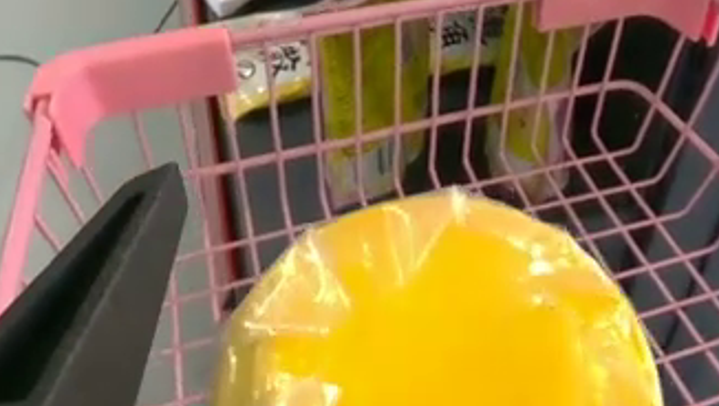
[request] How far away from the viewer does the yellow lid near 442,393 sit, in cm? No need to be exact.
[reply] 10cm, roughly.
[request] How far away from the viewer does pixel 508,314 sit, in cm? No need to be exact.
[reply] 11cm, roughly.
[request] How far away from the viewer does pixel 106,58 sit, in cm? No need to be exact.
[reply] 28cm, roughly.
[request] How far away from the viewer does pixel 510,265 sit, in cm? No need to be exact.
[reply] 11cm, roughly.
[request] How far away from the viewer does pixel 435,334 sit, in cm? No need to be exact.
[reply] 11cm, roughly.
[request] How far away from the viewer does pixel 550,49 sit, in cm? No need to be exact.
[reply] 40cm, roughly.
